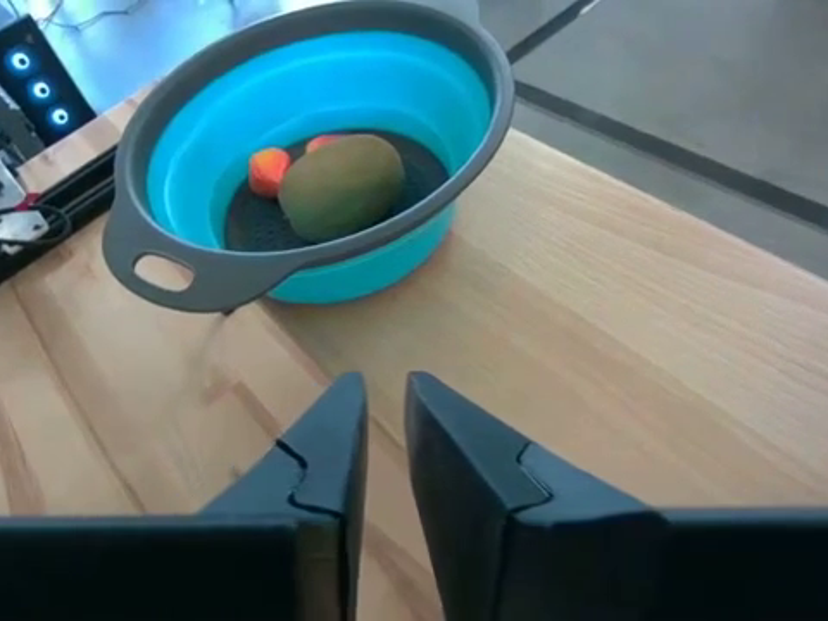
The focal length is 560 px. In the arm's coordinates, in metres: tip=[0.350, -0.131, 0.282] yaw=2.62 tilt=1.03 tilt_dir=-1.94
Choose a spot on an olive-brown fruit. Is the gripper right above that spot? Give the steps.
Olive-brown fruit: at (344, 181)
Spot straight below the gripper: (462, 572)
Error right in the picture ≈ -0.032 m
Error up in the picture ≈ 0.176 m
Picture right, in the arm's axes = (cos(yaw), sin(yaw)) = (cos(2.62), sin(2.62)) = (-0.867, 0.498)
Picture up, in the arm's axes = (-sin(yaw), cos(yaw)) = (-0.498, -0.867)
Move = error right * picture right + error up * picture up = -0.032 * (-0.867, 0.498) + 0.176 * (-0.498, -0.867) = (-0.060, -0.169) m
Goal = tip + move = (0.350, -0.131) + (-0.060, -0.169) = (0.290, -0.300) m
Length of the move = sqrt((-0.060)^2 + (-0.169)^2) = 0.179 m
Lined up (within 0.02 m)? 0.179 >= 0.02, so no
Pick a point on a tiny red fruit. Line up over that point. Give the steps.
Tiny red fruit: at (268, 168)
Spot straight below the gripper: (462, 572)
Error right in the picture ≈ -0.083 m
Error up in the picture ≈ 0.223 m
Picture right, in the arm's axes = (cos(yaw), sin(yaw)) = (cos(2.62), sin(2.62)) = (-0.867, 0.498)
Picture up, in the arm's axes = (-sin(yaw), cos(yaw)) = (-0.498, -0.867)
Move = error right * picture right + error up * picture up = -0.083 * (-0.867, 0.498) + 0.223 * (-0.498, -0.867) = (-0.039, -0.235) m
Goal = tip + move = (0.350, -0.131) + (-0.039, -0.235) = (0.311, -0.366) m
Length of the move = sqrt((-0.039)^2 + (-0.235)^2) = 0.238 m
Lined up already (within 0.02 m)? 0.238 >= 0.02, so no
